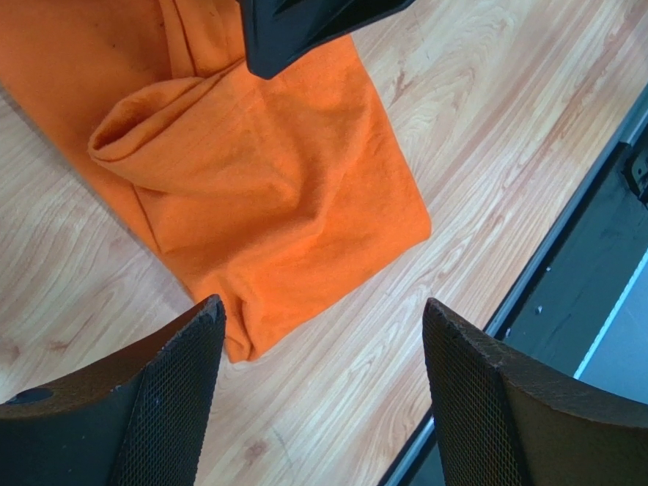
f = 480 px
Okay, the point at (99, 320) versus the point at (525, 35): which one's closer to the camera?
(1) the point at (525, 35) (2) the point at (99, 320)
(2)

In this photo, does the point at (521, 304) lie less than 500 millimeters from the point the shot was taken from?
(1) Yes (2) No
(1)

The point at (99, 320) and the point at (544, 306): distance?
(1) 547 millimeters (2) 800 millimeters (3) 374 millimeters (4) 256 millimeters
(3)

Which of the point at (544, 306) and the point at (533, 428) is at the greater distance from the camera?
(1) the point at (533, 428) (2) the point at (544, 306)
(2)

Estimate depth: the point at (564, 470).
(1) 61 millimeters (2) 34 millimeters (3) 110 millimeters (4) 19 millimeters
(1)

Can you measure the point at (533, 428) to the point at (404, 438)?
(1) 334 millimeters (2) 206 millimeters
(1)

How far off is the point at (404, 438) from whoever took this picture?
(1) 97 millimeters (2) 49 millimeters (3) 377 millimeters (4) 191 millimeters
(3)

